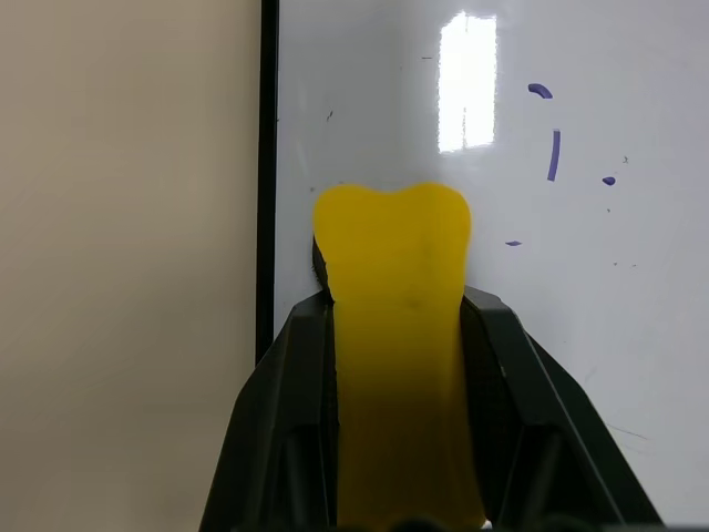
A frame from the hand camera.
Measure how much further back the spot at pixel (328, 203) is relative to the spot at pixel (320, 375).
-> 2.3 centimeters.
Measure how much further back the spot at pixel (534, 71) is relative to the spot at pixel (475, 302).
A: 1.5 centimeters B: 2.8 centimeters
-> B
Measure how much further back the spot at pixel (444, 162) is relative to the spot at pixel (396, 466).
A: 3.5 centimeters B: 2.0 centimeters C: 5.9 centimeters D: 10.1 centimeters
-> A
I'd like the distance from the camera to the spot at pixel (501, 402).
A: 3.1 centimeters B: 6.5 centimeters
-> B
